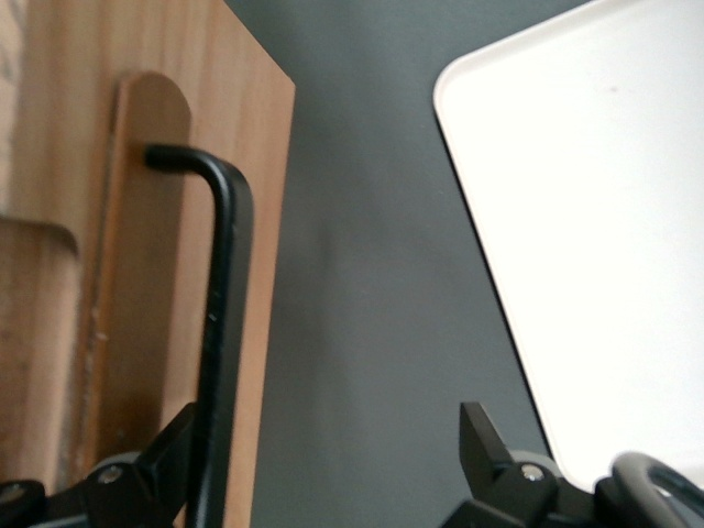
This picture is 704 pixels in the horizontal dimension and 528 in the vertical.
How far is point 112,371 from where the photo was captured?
128mm

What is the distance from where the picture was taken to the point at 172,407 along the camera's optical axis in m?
0.16

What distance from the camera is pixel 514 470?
3.83 inches

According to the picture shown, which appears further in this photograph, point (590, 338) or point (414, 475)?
point (414, 475)

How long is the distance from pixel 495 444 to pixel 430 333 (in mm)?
275

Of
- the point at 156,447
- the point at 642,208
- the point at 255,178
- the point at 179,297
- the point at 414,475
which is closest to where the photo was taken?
the point at 156,447

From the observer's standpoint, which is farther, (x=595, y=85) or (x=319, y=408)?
(x=319, y=408)

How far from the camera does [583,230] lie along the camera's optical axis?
1.151 feet

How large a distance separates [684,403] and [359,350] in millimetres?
269

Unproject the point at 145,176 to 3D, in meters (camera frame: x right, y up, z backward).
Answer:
(-0.069, 0.029, -0.138)

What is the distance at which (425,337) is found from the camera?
0.39m

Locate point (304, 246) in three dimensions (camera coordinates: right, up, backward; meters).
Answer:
(-0.051, 0.017, -0.412)

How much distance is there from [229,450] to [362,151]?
0.32 metres

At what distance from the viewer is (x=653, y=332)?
1.113 feet

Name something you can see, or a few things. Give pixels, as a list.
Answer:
- black wire handle (220,309)

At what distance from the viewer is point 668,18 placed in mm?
334

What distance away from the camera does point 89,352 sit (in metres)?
0.12

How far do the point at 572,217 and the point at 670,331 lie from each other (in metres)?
0.12
